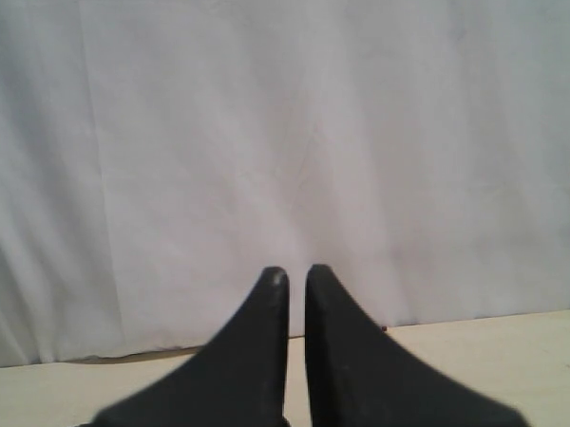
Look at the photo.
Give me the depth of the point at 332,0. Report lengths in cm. 62.7 cm
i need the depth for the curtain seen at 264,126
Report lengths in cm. 67.3 cm
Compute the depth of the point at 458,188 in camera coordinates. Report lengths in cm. 66.9 cm
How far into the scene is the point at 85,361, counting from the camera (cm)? 79.1 cm
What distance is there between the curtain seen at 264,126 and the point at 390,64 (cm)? 19.5 cm
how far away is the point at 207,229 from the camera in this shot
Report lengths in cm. 71.2 cm
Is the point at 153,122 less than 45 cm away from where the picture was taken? no
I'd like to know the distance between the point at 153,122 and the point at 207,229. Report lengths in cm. 17.8 cm
